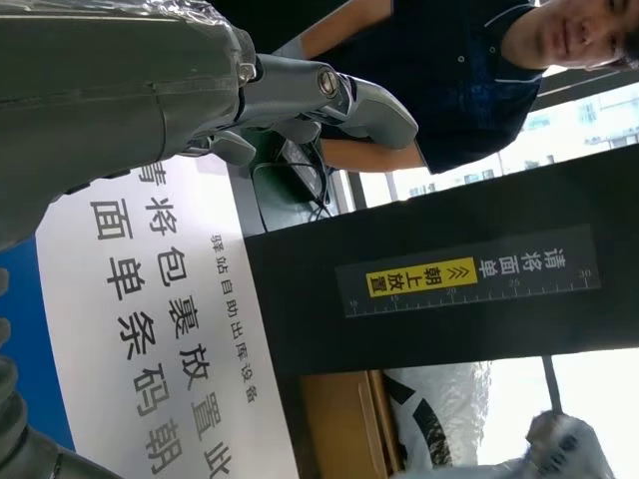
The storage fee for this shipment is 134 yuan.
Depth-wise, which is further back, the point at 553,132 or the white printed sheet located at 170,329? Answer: The point at 553,132
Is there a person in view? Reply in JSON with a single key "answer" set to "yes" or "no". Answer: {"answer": "yes"}
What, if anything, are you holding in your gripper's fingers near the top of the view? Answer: Nothing visible
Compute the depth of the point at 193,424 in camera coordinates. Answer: Roughly 30.2 cm
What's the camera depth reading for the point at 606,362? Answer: Roughly 217.4 cm
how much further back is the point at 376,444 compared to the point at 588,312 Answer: Roughly 11.7 cm
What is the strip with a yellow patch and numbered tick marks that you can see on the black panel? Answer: It is a ruler-style label with Chinese instructions printed on it.
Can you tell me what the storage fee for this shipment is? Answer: The storage fee for this shipment is 134 yuan.
